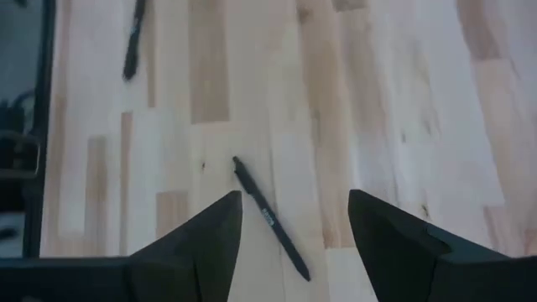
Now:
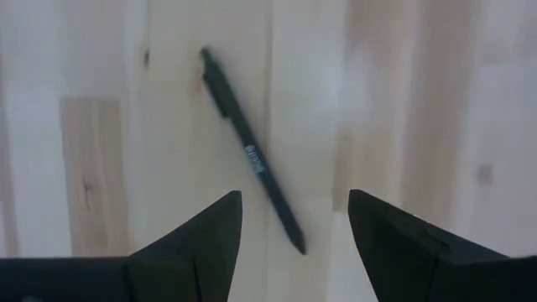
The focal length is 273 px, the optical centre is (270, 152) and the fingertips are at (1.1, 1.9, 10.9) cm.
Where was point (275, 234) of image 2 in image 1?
[287, 266]
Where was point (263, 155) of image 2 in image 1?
[273, 214]
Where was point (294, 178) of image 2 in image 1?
[295, 227]
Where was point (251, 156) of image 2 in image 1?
[266, 215]
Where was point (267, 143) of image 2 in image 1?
[275, 206]
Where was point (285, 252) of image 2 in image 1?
[296, 280]
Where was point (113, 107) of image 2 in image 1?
[184, 197]
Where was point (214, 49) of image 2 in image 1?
[240, 157]
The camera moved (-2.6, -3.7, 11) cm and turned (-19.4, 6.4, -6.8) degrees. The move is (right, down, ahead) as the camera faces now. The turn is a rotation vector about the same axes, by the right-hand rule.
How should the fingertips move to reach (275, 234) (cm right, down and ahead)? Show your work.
Match in image 1: (287, 266)
Lens distortion: small
Without the rotation = (287, 266) rotated by (19.4, -6.4, 6.8) degrees = (249, 167)
Disparity in y = 167 - 234 = -67 px
Pixels from centre = 167 - 152 = 15 px
Depth = (focal length * move down - pixels from centre * move ahead) / disparity = (273 * (-3.7) - 15 * 11) / (-67) = (-1010.1 - 165) / (-67) = -1175.1 / (-67) = 17.5 cm
Right of the camera = (x - centre x) * depth / focal length = (275 - 270) * 17.5 / 273 = 0.3 cm
Down from the camera = (y - centre y) * depth / focal length = (234 - 152) * 17.5 / 273 = 5.3 cm
Offset = (right, down, depth) - fingertips = (0.3, 5.3, 17.5) - (1.1, 1.9, 10.9) = (-0.8, 3.4, 6.6) cm
Would the fingertips close on that exact spot? no
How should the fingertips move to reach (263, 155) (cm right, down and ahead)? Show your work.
Match in image 1: (273, 214)
Lens distortion: small
Without the rotation = (273, 214) rotated by (19.4, -6.4, 6.8) degrees = (241, 119)
Disparity in y = 119 - 155 = -36 px
Pixels from centre = 119 - 152 = -33 px
Depth = (focal length * move down - pixels from centre * move ahead) / disparity = (273 * (-3.7) - (-33) * 11) / (-36) = (-1010.1 - (-363)) / (-36) = -647.1 / (-36) = 18.0 cm
Right of the camera = (x - centre x) * depth / focal length = (263 - 270) * 18.0 / 273 = -0.5 cm
Down from the camera = (y - centre y) * depth / focal length = (155 - 152) * 18.0 / 273 = 0.2 cm
Offset = (right, down, depth) - fingertips = (-0.5, 0.2, 18.0) - (1.1, 1.9, 10.9) = (-1.6, -1.7, 7.1) cm
Would the fingertips close on that exact spot? no
